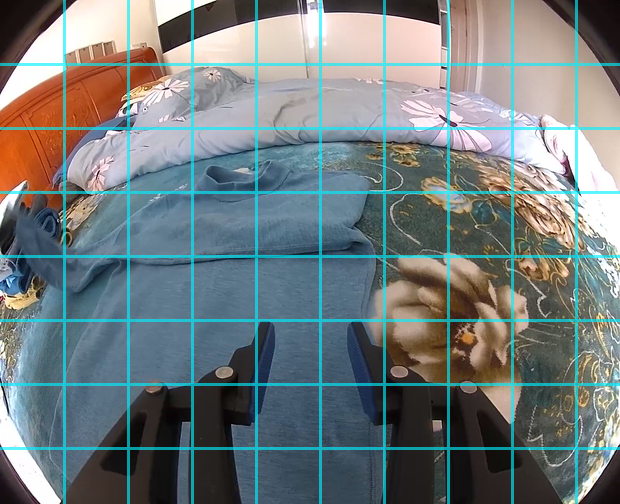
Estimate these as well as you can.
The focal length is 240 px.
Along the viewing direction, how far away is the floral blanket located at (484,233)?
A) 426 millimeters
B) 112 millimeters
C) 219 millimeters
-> C) 219 millimeters
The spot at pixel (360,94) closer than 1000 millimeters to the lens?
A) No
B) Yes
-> B) Yes
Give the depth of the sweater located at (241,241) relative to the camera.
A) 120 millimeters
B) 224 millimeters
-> B) 224 millimeters
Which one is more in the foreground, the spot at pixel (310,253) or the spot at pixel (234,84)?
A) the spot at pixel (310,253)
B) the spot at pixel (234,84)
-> A) the spot at pixel (310,253)
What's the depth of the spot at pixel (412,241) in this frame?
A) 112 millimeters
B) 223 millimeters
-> B) 223 millimeters
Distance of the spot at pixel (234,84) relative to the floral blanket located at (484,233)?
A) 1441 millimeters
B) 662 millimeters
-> A) 1441 millimeters
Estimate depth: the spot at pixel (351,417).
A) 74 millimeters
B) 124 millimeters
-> B) 124 millimeters
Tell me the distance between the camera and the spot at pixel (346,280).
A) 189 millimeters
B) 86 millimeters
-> A) 189 millimeters
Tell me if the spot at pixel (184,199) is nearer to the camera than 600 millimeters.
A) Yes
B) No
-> A) Yes
